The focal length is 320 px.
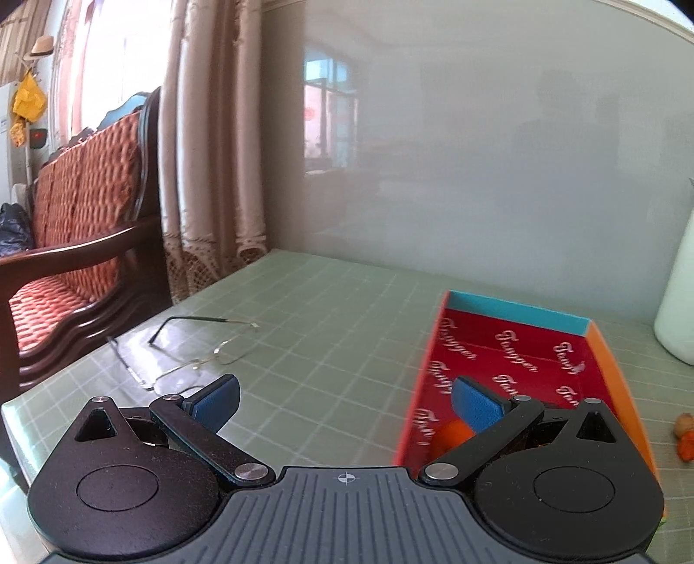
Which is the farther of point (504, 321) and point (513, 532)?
point (504, 321)

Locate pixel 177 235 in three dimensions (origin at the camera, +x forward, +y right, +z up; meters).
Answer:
(0.555, -0.325, 0.124)

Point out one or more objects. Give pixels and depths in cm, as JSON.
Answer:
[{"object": "shallow box", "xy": [512, 347], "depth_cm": 31.4}, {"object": "wooden bench", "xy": [78, 243], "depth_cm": 44.8}]

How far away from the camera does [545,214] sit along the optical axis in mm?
421

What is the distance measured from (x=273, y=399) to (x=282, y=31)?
657mm

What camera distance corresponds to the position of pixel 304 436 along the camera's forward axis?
0.22 m

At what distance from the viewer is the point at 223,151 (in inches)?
21.30

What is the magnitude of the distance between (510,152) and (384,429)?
42.9 cm

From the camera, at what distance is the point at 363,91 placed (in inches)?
18.48

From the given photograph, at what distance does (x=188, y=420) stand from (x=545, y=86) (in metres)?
0.56

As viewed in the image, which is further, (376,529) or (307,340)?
(307,340)

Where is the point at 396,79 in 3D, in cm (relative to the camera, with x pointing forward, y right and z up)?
(43.9, 8.1, 36.1)

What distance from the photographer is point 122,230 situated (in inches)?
20.94

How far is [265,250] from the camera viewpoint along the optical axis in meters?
0.63

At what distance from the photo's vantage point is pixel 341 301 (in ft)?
1.37

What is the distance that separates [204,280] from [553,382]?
23.04 inches

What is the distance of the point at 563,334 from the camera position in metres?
0.29
